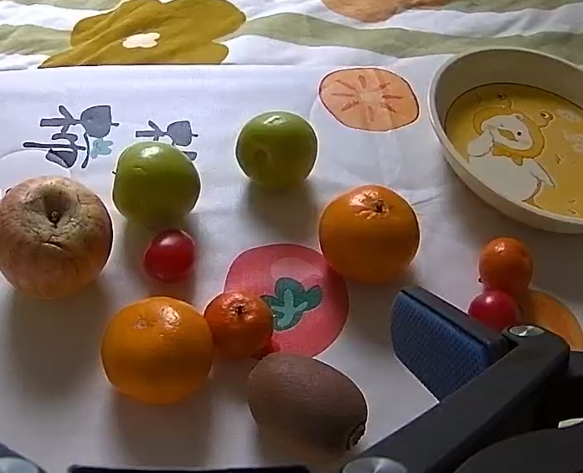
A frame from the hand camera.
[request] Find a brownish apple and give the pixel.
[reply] column 51, row 235
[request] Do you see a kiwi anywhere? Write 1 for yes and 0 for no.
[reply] 1
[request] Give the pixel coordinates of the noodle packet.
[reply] No noodle packet in view, so I can't say.
